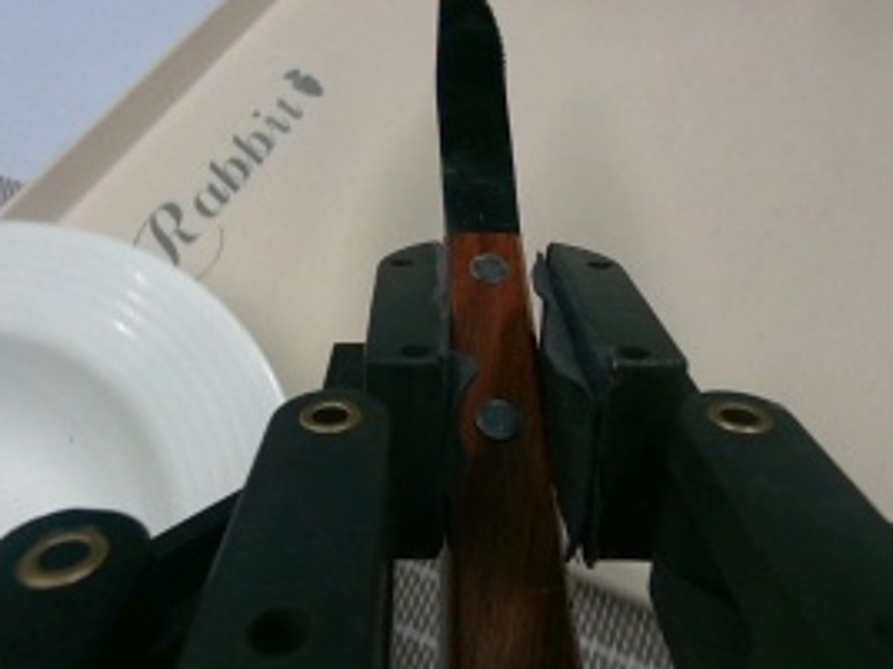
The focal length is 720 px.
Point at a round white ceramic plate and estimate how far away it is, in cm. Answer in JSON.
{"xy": [1, 377], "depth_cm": 17.3}
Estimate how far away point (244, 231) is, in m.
0.21
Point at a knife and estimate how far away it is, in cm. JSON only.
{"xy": [511, 660], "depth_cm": 7.6}
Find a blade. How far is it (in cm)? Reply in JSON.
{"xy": [474, 121], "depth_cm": 13.5}
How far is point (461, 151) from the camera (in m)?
0.13
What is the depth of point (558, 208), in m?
0.21
